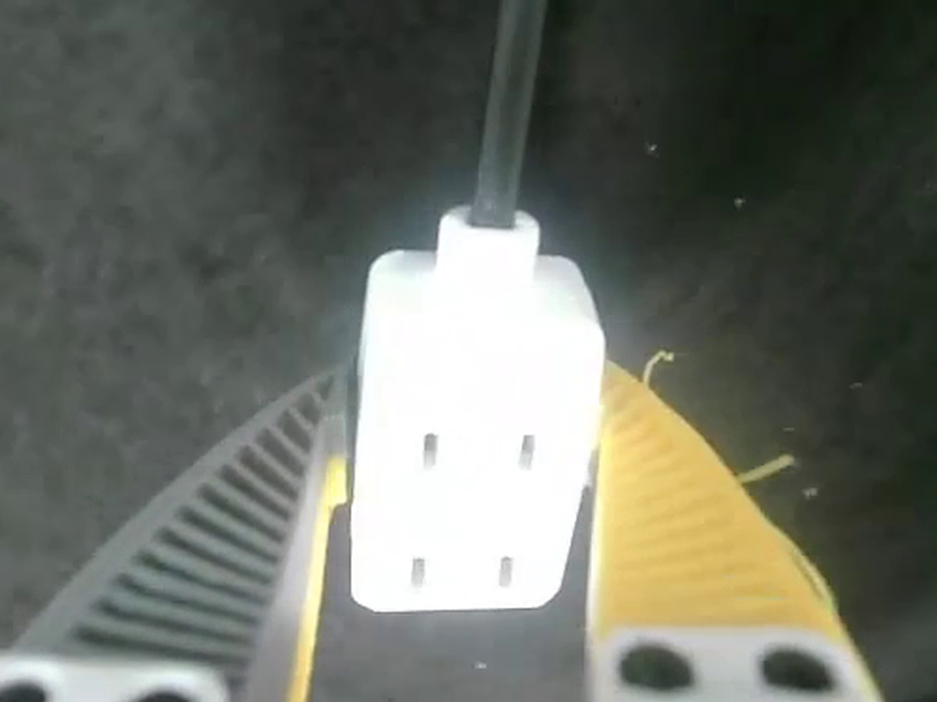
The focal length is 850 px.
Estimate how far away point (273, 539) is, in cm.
9.2
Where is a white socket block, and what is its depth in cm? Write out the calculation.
Pixel: (483, 350)
Opposite edges: (358, 406), (598, 419)
Apparent size = √((598 − 358)² + (419 − 406)²) = 240 px
Physical size ≈ 3.3 cm
Depth = focal length × physical size / apparent size = 850 × 3.3 / 240 = 11.7 cm
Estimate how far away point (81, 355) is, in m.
0.133
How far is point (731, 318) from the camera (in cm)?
14.5
